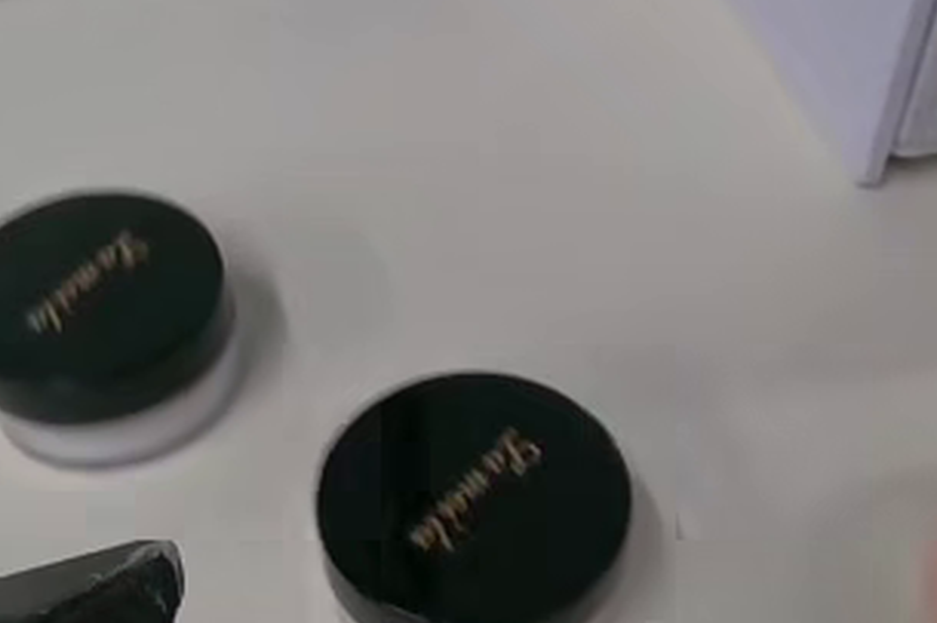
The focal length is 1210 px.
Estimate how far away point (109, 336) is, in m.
0.234
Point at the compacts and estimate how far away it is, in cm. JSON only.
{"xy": [474, 520], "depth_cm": 20.9}
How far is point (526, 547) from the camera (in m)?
0.207
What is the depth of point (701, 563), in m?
0.229
